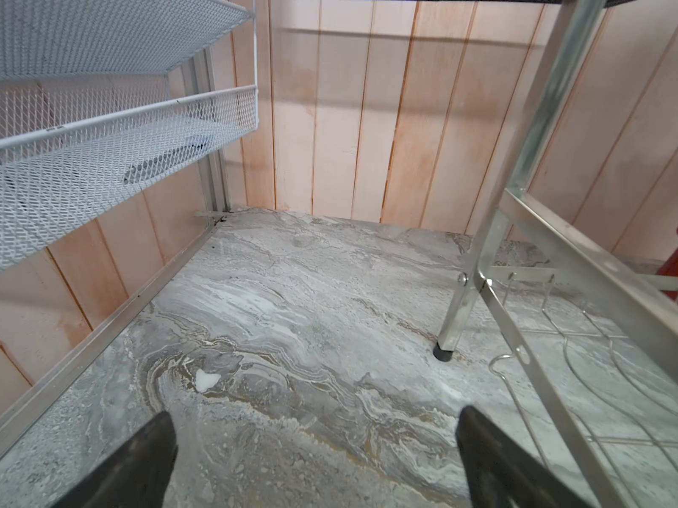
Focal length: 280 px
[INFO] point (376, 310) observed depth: 30.7 cm
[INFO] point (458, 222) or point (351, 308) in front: point (351, 308)
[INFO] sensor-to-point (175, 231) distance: 41.8 cm
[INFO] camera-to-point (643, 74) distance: 37.4 cm
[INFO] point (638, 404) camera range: 25.1 cm
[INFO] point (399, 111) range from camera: 41.9 cm
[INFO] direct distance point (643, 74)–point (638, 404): 35.4 cm
